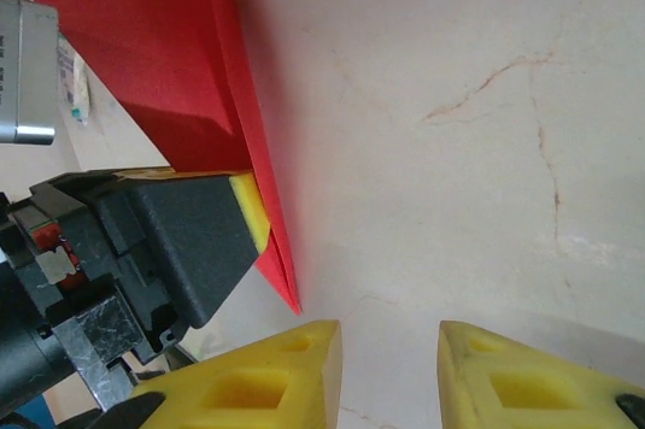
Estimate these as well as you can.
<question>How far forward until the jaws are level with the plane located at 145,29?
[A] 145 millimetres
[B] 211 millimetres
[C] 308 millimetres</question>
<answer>A</answer>
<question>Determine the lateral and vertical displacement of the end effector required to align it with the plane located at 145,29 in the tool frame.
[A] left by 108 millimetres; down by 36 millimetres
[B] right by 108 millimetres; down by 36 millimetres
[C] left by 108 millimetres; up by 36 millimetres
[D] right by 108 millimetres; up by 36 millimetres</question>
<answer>C</answer>
